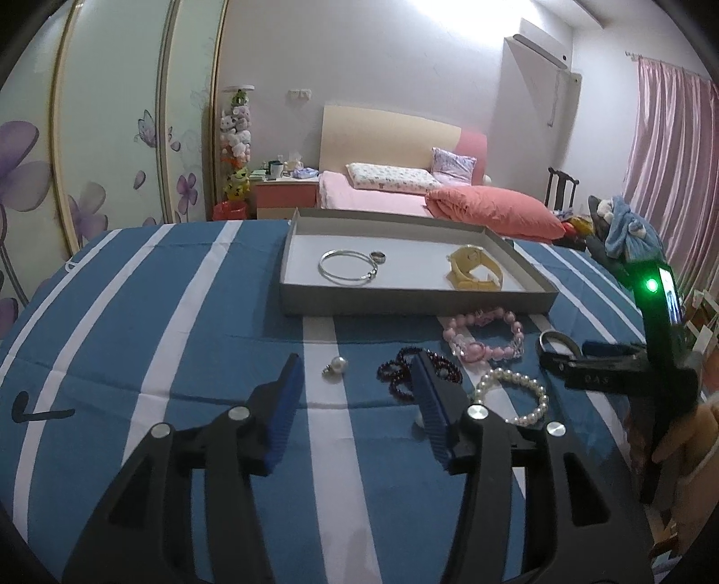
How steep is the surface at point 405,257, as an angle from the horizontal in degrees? 2
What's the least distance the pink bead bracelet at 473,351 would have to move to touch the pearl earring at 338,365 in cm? 9
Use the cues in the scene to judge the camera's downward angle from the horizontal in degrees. 35
